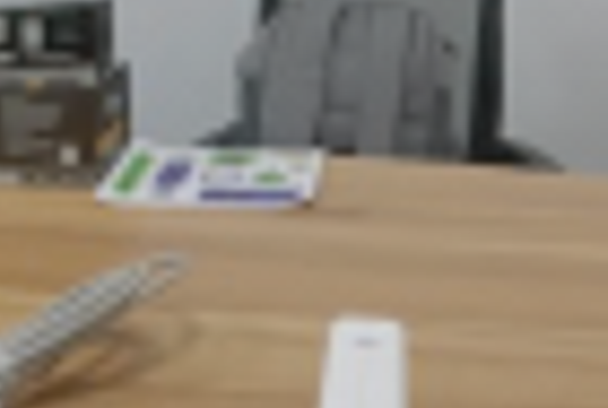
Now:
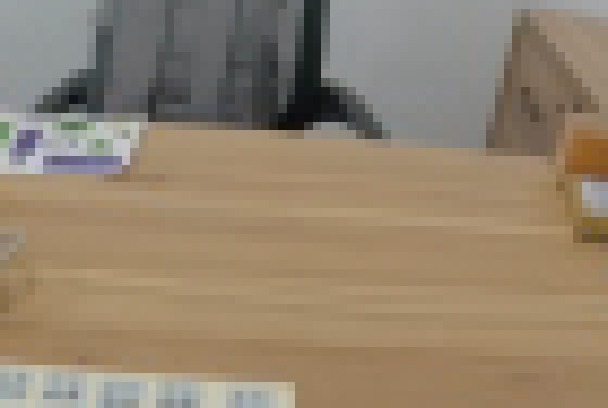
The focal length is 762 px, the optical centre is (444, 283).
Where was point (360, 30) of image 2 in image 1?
[526, 91]
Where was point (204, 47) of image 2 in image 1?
[371, 95]
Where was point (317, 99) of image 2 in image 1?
[494, 159]
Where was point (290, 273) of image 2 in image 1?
[555, 320]
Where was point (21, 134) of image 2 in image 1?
[167, 165]
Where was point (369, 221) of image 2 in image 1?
out of view
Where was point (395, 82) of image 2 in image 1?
[557, 154]
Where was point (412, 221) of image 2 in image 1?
out of view
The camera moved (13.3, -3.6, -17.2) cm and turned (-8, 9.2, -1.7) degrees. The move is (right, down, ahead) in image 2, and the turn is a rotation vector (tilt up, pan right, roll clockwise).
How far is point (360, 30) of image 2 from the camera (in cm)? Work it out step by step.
Same point in image 1: (526, 91)
Lens distortion: too large to triangulate
Depth ≈ 192.6 cm
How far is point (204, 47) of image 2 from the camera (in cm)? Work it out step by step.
Same point in image 1: (371, 95)
Lens distortion: too large to triangulate
Depth ≈ 118.1 cm
